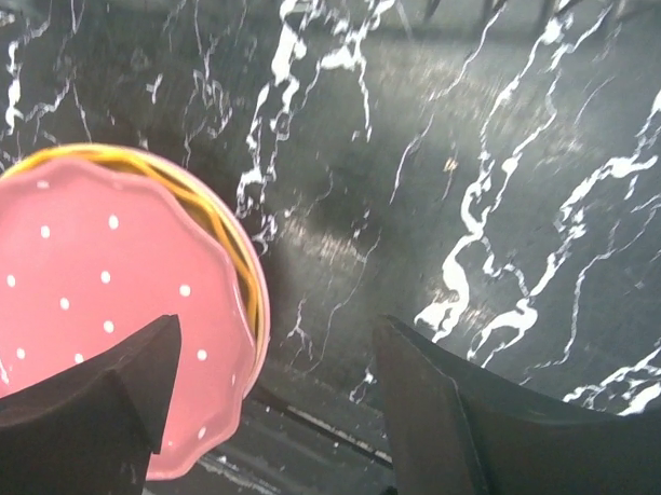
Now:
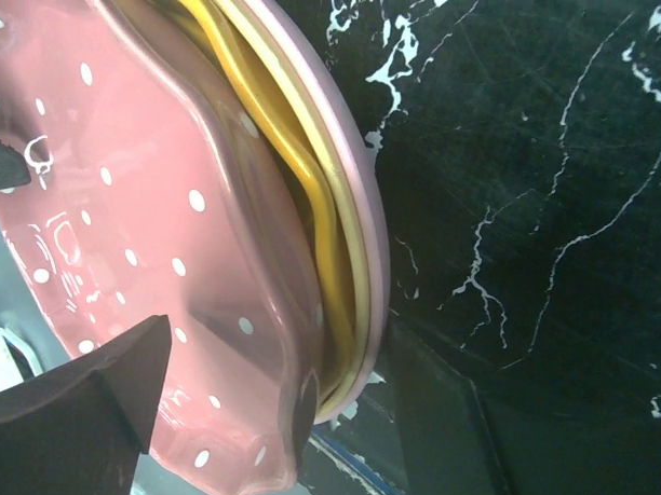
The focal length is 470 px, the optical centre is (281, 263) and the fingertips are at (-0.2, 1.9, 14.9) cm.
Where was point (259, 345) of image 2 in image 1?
[212, 364]
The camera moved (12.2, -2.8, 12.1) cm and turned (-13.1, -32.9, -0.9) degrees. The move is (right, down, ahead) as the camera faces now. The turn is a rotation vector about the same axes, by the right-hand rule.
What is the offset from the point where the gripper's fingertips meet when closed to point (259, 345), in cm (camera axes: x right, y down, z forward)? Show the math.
In image 1: (212, 364)
Lens distortion: small
With the camera's turn undone = (212, 364) rotated by (13.1, 32.9, 0.9) degrees = (494, 257)
Parallax in x = 494 − 259 = 235 px
Pixels from centre = 494 − 281 = 213 px
Depth = (focal length × move right − pixels from centre × move ahead) ÷ parallax = (470 × 12.2 − 213 × 12.1) ÷ 235 = (5734 − 2577.3) ÷ 235 = 3156.7 ÷ 235 = 13.4 cm
Right of the camera = (x − centre x) × depth ÷ focal length = (259 − 281) × 13.4 ÷ 470 = -0.6 cm
Down from the camera = (y − centre y) × depth ÷ focal length = (345 − 263) × 13.4 ÷ 470 = 2.3 cm
From the fingertips = (right, down, depth) − fingertips = (-0.6, 2.3, 13.4) − (-0.2, 1.9, 14.9) = (-0.4, 0.4, -1.5) cm
Is that point where the fingertips would close? yes
